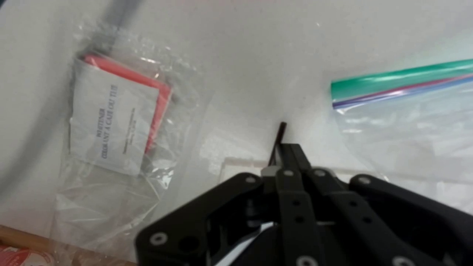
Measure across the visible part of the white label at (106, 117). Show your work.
True size ≈ 4.3 cm
Edges: (72, 109), (150, 129)
Size in the image = √((150 − 72)² + (129 − 109)²) = 81 px
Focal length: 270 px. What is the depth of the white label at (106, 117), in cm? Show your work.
Depth = focal length × true size ÷ size in the image = 270 × 4.3 ÷ 81 = 14.3 cm
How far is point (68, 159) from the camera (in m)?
0.167
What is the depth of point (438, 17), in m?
0.138
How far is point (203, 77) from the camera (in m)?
0.148
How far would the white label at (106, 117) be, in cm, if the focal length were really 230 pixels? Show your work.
Depth = focal length × true size ÷ size in the image = 230 × 4.3 ÷ 81 = 12.2 cm
